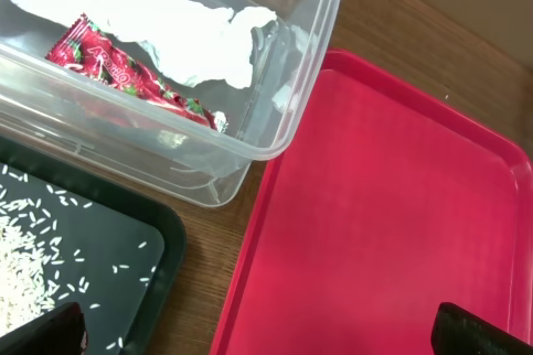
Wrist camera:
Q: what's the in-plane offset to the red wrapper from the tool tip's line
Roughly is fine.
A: 13 centimetres left; 5 centimetres up
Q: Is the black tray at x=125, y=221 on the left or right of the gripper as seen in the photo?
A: left
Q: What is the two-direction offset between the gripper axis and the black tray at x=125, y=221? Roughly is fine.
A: 10 centimetres left; 6 centimetres down
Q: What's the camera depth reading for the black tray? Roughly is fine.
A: approx. 25 centimetres
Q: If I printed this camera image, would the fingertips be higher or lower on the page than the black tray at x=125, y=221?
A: lower
